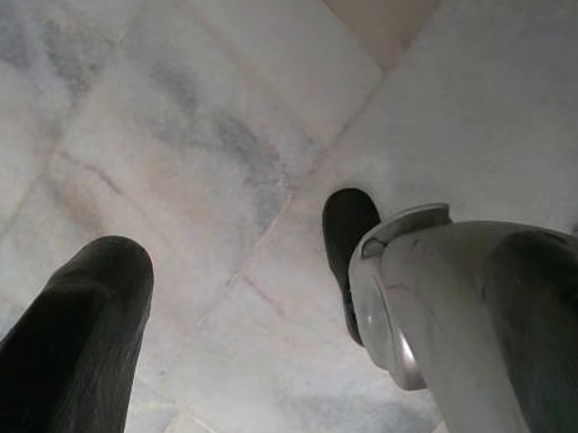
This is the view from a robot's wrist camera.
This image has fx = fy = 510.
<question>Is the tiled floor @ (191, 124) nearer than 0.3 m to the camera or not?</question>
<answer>No.</answer>
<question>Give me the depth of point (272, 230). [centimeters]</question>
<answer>Around 57.3 cm.</answer>
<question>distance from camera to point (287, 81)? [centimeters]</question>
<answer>Around 55.6 cm.</answer>
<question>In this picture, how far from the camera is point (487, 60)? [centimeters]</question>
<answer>Around 54.1 cm.</answer>
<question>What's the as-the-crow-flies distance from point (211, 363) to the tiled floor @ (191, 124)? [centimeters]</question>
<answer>Around 27.5 cm.</answer>
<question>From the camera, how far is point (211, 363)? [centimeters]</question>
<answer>Around 58.7 cm.</answer>
